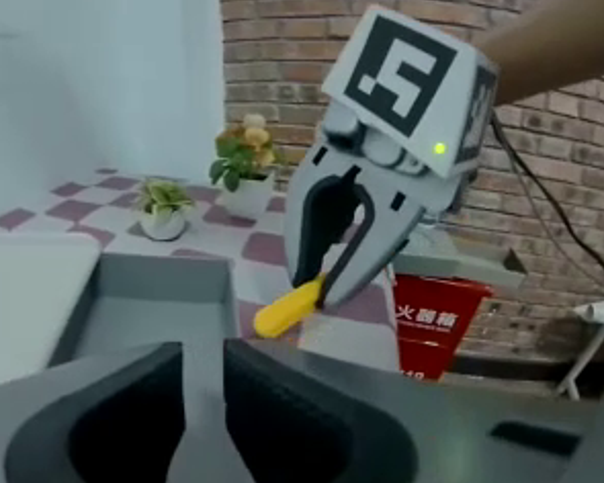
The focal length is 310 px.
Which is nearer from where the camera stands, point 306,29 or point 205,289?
point 205,289

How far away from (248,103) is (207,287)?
0.674 m

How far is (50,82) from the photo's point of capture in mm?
383

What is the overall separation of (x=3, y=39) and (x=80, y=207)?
31.7 centimetres

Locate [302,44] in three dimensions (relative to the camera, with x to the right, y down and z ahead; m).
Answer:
(0.024, -0.505, 0.715)

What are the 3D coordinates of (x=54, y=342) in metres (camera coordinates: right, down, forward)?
(-0.137, 0.065, 0.138)

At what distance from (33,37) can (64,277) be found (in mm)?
483

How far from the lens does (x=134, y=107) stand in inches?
24.92

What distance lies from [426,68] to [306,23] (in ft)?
2.332

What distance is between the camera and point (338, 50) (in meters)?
0.717

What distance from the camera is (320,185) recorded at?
23.3 centimetres

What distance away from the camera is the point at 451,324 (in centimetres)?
84.0

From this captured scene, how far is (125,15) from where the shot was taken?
520 millimetres

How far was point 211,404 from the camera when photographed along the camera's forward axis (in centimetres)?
20.4

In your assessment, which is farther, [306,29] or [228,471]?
[306,29]

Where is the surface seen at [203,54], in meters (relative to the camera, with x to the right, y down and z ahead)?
(-0.224, -0.471, 0.657)

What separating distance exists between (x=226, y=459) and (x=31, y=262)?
7.97 inches

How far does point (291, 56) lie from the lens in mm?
732

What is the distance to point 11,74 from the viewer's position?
11.82 inches

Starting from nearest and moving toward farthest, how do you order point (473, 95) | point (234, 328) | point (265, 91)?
point (473, 95) < point (234, 328) < point (265, 91)

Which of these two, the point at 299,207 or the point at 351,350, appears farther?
the point at 351,350

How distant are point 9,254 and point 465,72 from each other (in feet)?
1.109

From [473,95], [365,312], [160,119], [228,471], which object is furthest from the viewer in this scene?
[160,119]
